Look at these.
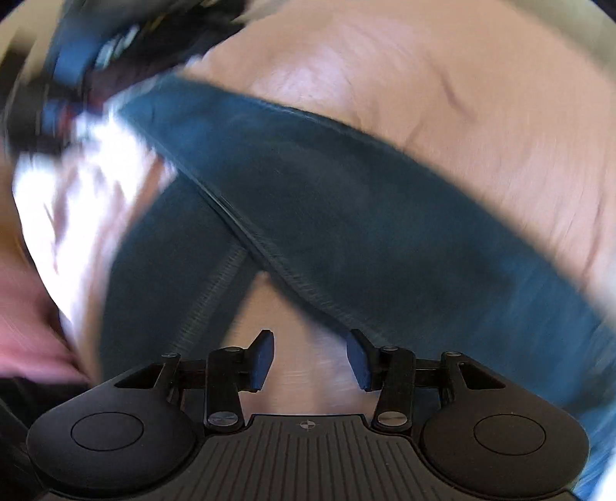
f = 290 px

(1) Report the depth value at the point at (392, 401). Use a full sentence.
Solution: In camera coordinates, the point at (392, 401) has a depth of 6.4 cm.
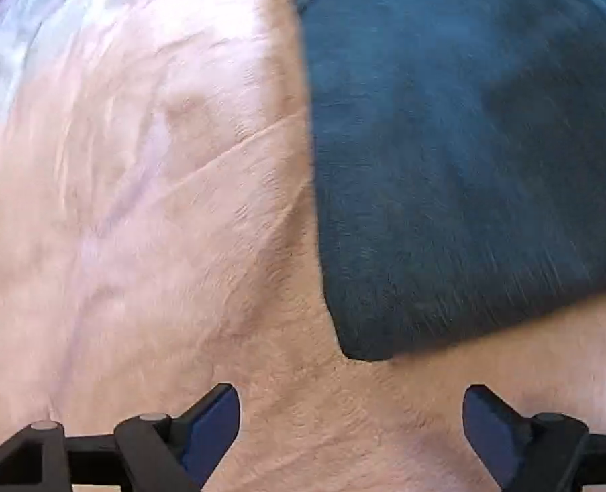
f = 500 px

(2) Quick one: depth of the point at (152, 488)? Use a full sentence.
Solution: The camera is separated from the point at (152, 488) by 7.3 cm.
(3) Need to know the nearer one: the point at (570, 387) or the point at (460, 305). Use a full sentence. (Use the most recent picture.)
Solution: Of the point at (570, 387) and the point at (460, 305), the shallower in depth is the point at (570, 387).
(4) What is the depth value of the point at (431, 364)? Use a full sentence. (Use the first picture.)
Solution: The distance between the lens and the point at (431, 364) is 8.5 cm.
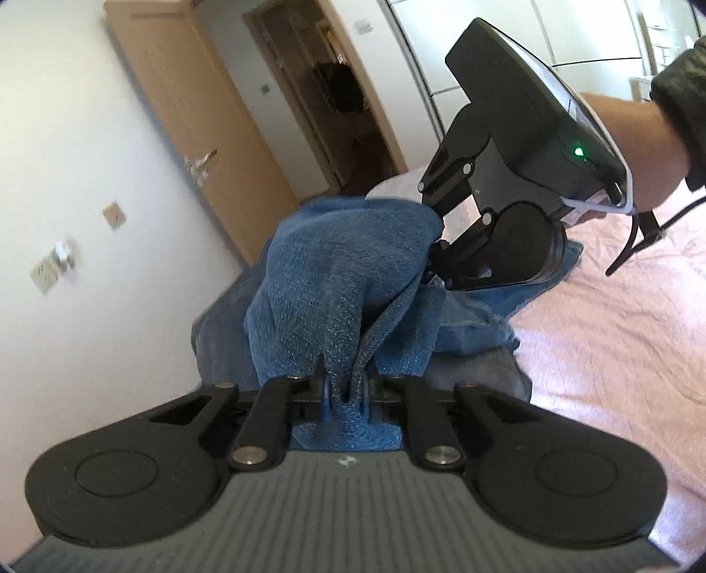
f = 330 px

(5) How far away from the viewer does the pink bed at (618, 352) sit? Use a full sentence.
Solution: The camera sees the pink bed at (618, 352) at a depth of 36.4 cm.
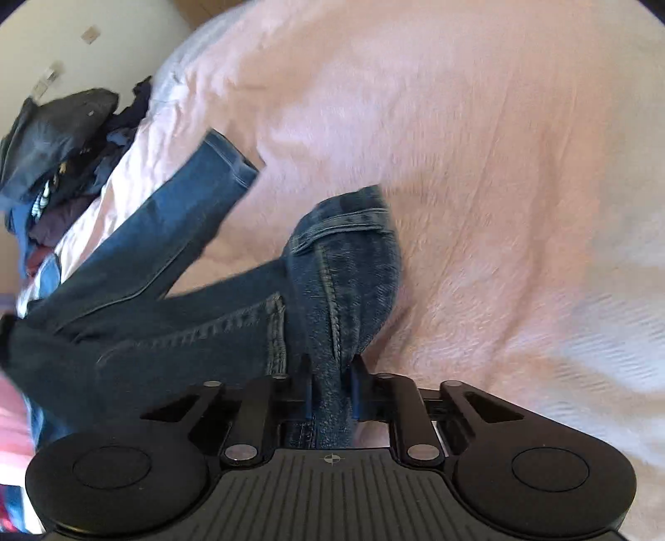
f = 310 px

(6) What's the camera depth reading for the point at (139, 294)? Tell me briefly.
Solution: The point at (139, 294) is at a depth of 24.5 cm.
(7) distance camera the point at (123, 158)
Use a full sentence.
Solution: Relative to the camera, the point at (123, 158) sits at a depth of 40.4 cm.
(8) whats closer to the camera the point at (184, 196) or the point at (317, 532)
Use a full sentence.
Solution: Of the two, the point at (184, 196) and the point at (317, 532), the one nearest the camera is the point at (317, 532).
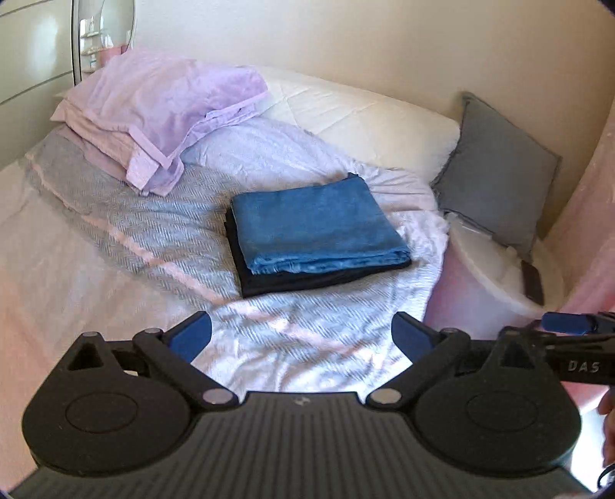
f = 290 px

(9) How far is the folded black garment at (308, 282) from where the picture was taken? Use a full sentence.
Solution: In camera coordinates, the folded black garment at (308, 282) has a depth of 50.5 cm.
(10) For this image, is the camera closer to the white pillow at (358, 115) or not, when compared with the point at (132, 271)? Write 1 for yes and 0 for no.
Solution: 0
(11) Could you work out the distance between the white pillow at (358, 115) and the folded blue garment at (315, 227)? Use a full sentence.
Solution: The distance separating the white pillow at (358, 115) and the folded blue garment at (315, 227) is roughly 43.7 cm.
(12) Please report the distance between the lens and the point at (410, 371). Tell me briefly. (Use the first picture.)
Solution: The camera depth at the point at (410, 371) is 7.8 cm.
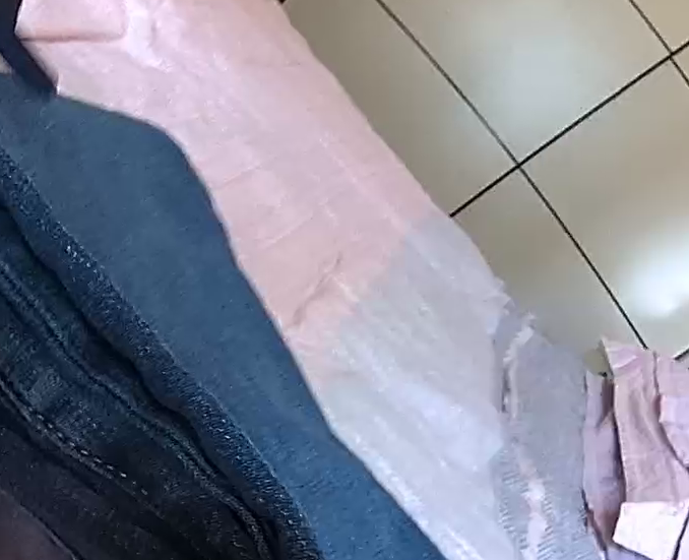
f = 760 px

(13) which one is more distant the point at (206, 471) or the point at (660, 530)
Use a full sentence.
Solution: Between the point at (206, 471) and the point at (660, 530), the one lying at greater depth is the point at (660, 530).
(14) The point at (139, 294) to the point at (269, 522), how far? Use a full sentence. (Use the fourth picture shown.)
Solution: The real-world distance between the point at (139, 294) and the point at (269, 522) is approximately 26.9 cm.
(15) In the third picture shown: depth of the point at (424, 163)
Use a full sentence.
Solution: The point at (424, 163) has a depth from the camera of 185.8 cm.
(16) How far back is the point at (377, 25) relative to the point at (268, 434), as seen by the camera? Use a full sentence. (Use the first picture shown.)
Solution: Depth-wise, the point at (377, 25) exceeds the point at (268, 434) by 25.8 cm.
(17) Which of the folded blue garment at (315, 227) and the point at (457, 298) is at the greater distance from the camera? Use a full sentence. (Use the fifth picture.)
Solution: Between the folded blue garment at (315, 227) and the point at (457, 298), the more distant from the lens is the point at (457, 298).
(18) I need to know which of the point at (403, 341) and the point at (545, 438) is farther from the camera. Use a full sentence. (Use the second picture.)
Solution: From the camera's viewpoint, the farther of the point at (403, 341) and the point at (545, 438) is the point at (403, 341).
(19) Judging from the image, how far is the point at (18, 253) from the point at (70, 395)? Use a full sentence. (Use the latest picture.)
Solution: Taking depth into account, the point at (18, 253) and the point at (70, 395) are 2.9 cm apart.
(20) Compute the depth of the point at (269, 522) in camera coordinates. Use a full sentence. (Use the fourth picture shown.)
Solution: From where the picture was taken, the point at (269, 522) is about 3.9 cm away.
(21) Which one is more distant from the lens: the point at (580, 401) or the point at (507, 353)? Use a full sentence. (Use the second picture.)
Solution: Of the point at (580, 401) and the point at (507, 353), the one sitting further away is the point at (507, 353).
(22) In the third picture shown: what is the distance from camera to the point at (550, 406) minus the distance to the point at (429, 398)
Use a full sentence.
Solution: With the point at (429, 398) set to zero depth, the point at (550, 406) sits at 28.8 cm.
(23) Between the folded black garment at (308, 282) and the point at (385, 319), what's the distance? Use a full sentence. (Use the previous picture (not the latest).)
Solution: The distance of the folded black garment at (308, 282) from the point at (385, 319) is about 14.8 cm.
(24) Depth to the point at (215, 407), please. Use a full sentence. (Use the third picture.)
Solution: The point at (215, 407) appears at a camera distance of 8.0 cm.
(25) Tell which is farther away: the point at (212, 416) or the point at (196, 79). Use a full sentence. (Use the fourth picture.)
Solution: Between the point at (212, 416) and the point at (196, 79), the greater distance from the camera belongs to the point at (196, 79).
